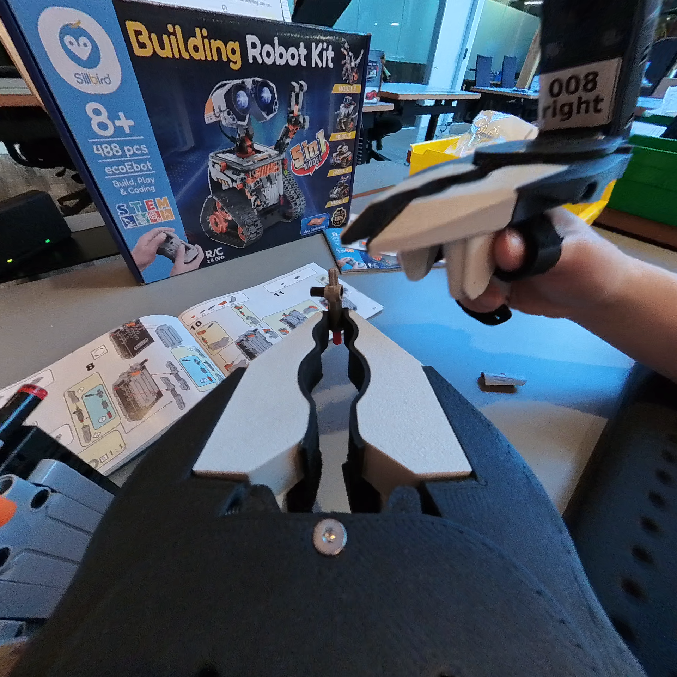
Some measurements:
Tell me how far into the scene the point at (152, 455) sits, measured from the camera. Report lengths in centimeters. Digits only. 7
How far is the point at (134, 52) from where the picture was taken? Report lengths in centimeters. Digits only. 22
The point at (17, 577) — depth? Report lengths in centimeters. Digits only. 9
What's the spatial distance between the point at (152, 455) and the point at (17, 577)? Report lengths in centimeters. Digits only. 8
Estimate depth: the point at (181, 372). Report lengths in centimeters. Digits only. 23
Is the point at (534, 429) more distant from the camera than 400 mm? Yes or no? no
